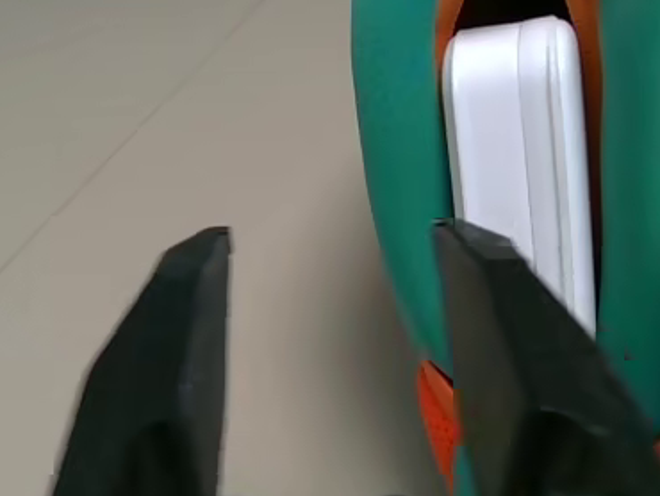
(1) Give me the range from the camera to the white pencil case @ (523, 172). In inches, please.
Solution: 6.5
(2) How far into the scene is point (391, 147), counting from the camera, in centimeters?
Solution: 17.7
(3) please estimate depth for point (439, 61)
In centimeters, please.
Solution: 16.7
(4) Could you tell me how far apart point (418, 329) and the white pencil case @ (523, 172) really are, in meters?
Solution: 0.050
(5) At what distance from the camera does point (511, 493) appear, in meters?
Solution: 0.088
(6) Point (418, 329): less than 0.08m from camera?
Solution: No.
